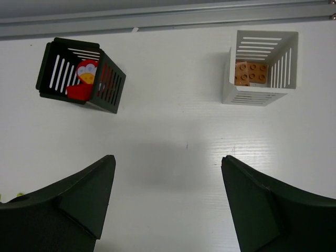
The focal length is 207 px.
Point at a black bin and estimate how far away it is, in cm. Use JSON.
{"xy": [113, 86], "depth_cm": 33.4}
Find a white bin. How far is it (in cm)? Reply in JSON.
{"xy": [261, 97], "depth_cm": 28.8}
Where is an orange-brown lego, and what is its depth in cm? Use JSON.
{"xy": [251, 72], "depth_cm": 34.7}
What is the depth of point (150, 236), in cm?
35.2
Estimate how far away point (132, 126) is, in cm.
37.1
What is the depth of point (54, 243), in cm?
7.1
